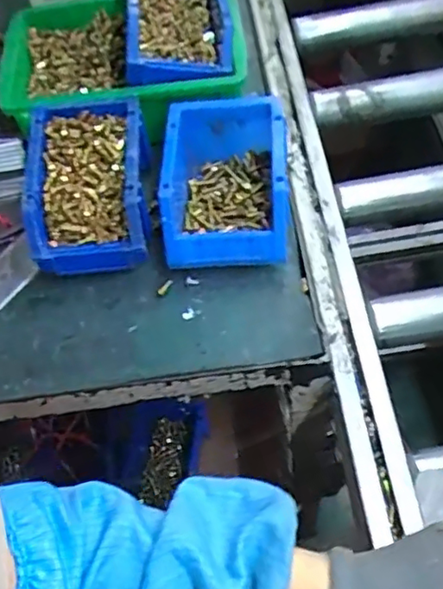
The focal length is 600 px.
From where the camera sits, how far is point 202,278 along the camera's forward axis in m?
0.549

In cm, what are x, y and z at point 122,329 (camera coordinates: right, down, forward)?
(-8.8, 3.1, 52.8)

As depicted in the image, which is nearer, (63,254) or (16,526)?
(16,526)

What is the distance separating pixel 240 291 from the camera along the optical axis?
54.4cm

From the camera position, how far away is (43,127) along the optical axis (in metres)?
0.579

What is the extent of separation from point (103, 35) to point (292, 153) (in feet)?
0.866

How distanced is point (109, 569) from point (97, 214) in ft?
1.023

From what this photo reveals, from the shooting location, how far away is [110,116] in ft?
1.895

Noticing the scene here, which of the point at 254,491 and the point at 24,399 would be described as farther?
the point at 24,399

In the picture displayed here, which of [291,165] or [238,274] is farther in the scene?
[291,165]

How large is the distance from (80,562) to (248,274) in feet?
0.969

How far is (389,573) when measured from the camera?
33.8 cm

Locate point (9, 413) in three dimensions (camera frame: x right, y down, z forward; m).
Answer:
(-0.184, 0.103, 0.514)

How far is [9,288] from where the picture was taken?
21.77 inches

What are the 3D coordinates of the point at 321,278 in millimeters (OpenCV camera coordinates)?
(95, -14, 564)

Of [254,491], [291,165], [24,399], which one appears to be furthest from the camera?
[291,165]

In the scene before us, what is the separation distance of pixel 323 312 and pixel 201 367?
0.123m

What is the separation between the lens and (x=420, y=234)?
92.0 cm

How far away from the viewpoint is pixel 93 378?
0.502 metres

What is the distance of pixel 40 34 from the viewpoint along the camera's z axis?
0.693 m

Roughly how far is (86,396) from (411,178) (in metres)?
0.405

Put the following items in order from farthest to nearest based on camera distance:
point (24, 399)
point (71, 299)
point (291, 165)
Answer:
point (291, 165) → point (71, 299) → point (24, 399)

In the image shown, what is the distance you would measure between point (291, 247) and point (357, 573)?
300mm
